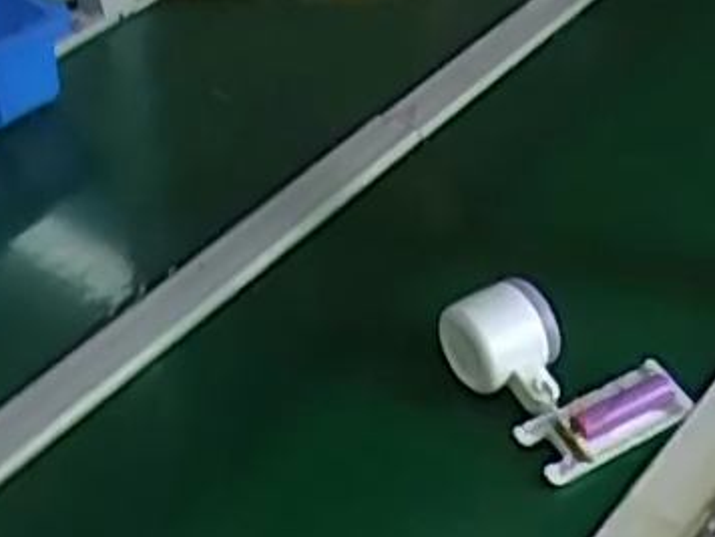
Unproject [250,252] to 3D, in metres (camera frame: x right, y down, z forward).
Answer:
(-0.077, -0.011, 0.898)

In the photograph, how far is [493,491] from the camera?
804 millimetres

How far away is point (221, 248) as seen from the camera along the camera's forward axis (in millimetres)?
912

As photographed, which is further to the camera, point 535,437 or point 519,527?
point 519,527

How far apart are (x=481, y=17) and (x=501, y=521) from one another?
54.6cm

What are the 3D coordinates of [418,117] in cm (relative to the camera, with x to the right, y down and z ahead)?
(4.8, -11.8, 98.8)

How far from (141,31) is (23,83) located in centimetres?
16.1

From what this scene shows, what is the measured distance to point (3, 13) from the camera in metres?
1.05

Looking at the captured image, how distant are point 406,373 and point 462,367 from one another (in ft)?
0.17

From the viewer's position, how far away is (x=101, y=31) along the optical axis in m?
1.14

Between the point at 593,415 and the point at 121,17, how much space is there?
632 millimetres

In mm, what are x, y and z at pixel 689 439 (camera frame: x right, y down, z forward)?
(189, 97, 718)

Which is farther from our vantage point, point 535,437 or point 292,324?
point 292,324

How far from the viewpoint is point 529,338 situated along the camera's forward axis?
74.4 cm

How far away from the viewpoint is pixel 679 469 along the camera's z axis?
2.317 feet

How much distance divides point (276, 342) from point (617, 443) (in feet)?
0.74

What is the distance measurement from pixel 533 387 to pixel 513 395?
0.057ft

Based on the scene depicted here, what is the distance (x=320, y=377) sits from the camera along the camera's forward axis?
0.81m

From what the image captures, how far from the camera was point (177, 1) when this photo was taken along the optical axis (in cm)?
112.6

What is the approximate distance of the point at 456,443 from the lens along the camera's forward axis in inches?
31.43
